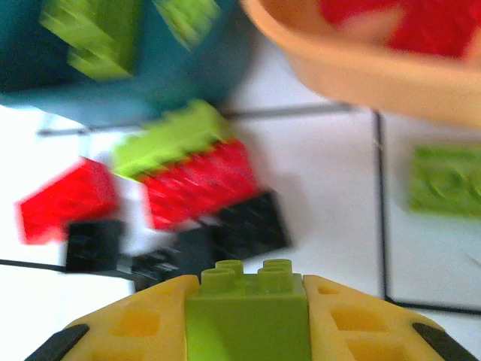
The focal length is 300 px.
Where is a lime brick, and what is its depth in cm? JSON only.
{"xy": [244, 317], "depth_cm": 7.2}
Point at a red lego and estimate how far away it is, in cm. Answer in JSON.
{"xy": [80, 195], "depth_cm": 18.3}
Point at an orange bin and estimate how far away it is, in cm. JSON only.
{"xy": [438, 89], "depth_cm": 9.9}
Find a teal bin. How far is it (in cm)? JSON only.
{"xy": [173, 74], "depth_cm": 12.4}
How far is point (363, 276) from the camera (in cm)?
14.4
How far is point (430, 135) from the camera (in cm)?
14.6
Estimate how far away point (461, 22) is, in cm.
12.6
